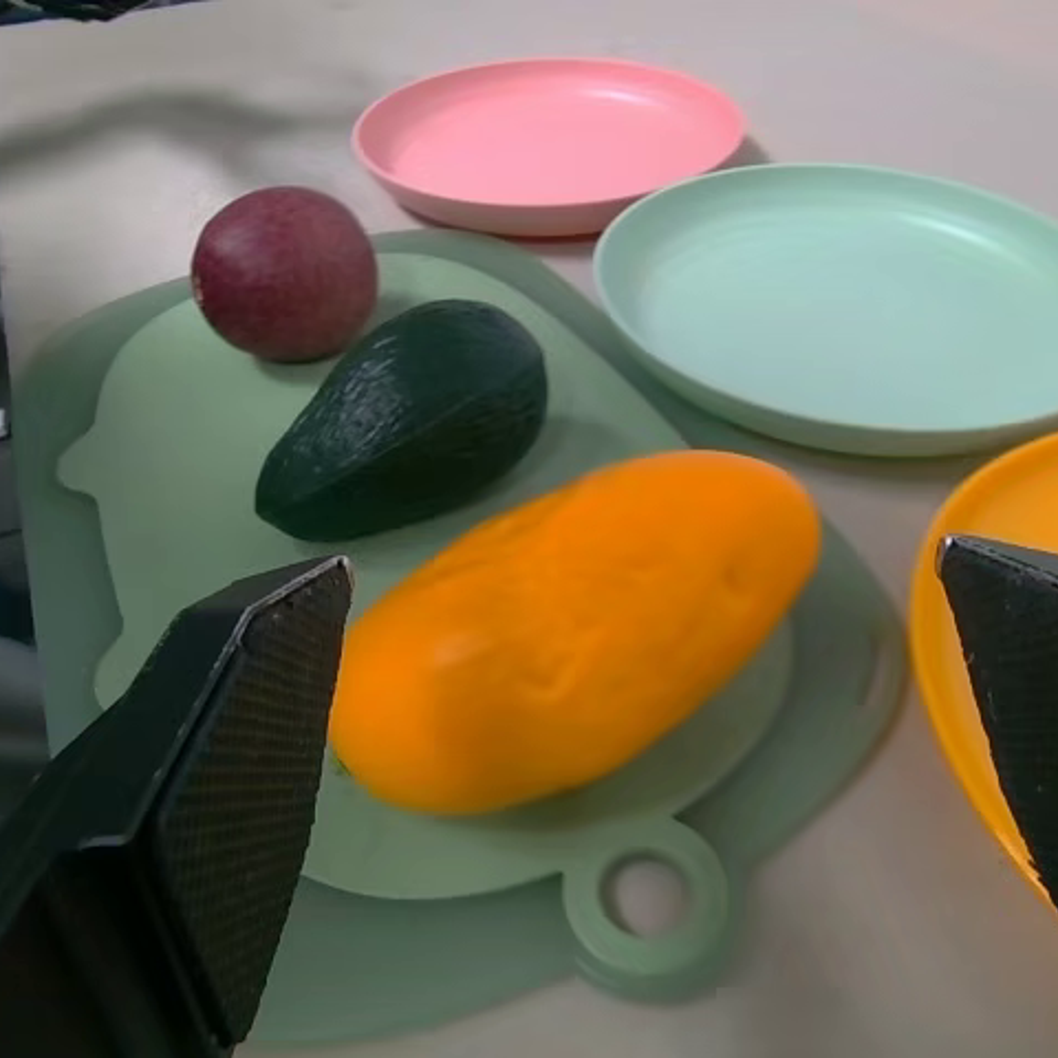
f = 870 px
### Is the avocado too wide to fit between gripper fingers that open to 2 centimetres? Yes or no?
Yes

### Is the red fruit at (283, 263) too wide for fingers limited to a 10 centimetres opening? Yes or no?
No

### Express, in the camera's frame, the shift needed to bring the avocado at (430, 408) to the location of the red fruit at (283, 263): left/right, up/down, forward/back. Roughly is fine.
Left 6 centimetres, then up 5 centimetres, then forward 6 centimetres

